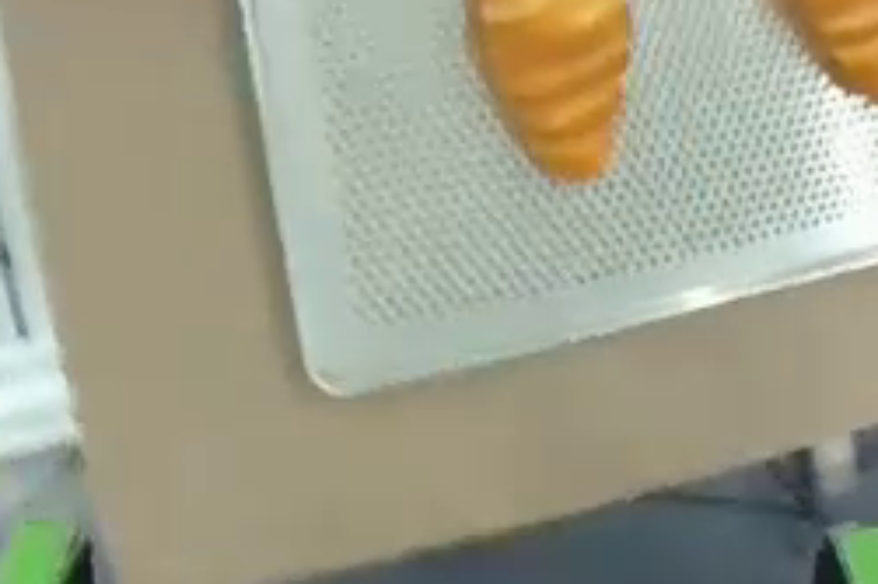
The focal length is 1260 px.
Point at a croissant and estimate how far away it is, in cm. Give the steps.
Pixel: (547, 8)
Endpoints: (473, 31), (627, 31)
Size in pixels = 627 - 473 = 154 px
Physical size ≈ 7.1 cm
Depth = focal length · physical size / size in pixels = 1260 · 7.1 / 154 = 58.1 cm
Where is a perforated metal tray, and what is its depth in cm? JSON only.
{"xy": [439, 260], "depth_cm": 60.6}
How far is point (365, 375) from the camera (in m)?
0.59
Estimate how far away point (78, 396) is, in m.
0.57
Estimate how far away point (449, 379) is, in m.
0.62
